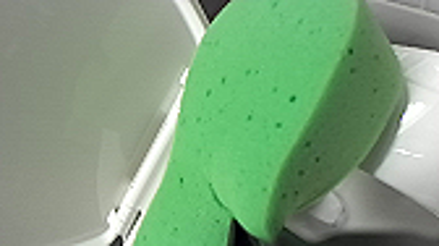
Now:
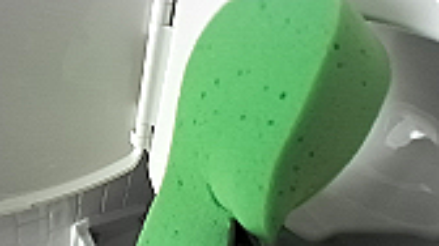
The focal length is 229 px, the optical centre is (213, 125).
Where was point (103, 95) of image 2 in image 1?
[96, 167]
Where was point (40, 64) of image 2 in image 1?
[37, 124]
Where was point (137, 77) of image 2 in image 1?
[141, 153]
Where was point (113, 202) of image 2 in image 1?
out of view
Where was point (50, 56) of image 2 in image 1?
[54, 118]
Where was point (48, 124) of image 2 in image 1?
[16, 190]
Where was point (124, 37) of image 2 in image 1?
[142, 113]
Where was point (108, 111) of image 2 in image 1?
[95, 184]
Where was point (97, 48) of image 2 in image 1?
[110, 118]
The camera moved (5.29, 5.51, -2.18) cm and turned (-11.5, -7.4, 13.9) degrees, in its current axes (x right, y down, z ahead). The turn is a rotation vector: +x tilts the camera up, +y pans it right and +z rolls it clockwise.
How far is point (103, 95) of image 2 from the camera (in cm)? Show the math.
Match in image 1: (96, 167)
Lens distortion: small
Corrected for the turn = (96, 167) rotated by (11.5, 7.4, -13.9) degrees = (140, 141)
Parallax in y = 141 − 95 = 46 px
Pixels from centre = 141 − 125 = 16 px
Depth = (focal length × move down − pixels from centre × move ahead) / parallax = (229 × 5.51 − 16 × (-2.18)) / 46 = (1261.79 − (-34.88)) / 46 = 1296.67 / 46 = 28.2 cm
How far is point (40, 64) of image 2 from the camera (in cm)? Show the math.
Match in image 1: (37, 124)
Lens distortion: small
Corrected for the turn = (37, 124) rotated by (11.5, 7.4, -13.9) degrees = (79, 116)
Parallax in y = 116 − 64 = 52 px
Pixels from centre = 116 − 125 = -9 px
Depth = (focal length × move down − pixels from centre × move ahead) / parallax = (229 × 5.51 − (-9) × (-2.18)) / 52 = (1261.79 − 19.62) / 52 = 1242.17 / 52 = 23.9 cm
